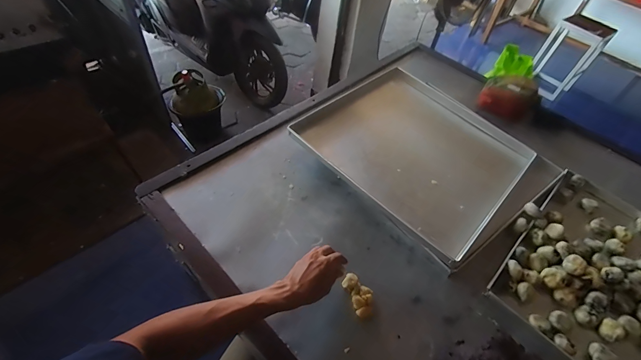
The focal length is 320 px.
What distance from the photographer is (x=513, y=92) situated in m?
1.04

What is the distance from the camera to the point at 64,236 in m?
1.51

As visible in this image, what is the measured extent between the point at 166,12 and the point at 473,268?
226.4cm

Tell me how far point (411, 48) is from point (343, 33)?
2.007 ft

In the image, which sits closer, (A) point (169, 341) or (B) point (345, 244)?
(A) point (169, 341)

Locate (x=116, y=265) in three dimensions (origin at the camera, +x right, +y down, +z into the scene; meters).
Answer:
(-1.178, 0.493, 1.827)

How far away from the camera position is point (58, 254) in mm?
1528

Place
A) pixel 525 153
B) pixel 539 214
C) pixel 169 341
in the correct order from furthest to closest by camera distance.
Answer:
pixel 525 153 → pixel 539 214 → pixel 169 341

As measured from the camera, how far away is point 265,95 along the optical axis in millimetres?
2175

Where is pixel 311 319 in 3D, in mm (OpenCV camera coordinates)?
(-17, 251, 569)

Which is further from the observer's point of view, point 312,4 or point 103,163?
point 312,4

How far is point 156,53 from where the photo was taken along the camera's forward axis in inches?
89.14

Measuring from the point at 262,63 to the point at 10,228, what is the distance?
1.54 meters

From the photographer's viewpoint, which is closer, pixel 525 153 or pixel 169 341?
pixel 169 341

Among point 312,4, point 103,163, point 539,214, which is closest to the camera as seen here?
point 539,214

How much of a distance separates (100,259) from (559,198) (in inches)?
80.92

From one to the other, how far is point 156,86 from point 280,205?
1.41m

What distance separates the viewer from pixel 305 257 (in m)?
0.57

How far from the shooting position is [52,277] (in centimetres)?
158.3

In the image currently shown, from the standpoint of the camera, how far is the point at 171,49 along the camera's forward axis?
228.0 centimetres

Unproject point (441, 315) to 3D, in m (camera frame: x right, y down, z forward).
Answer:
(0.233, 0.261, 0.609)

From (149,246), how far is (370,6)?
5.993ft

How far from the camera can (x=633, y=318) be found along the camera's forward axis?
2.027ft
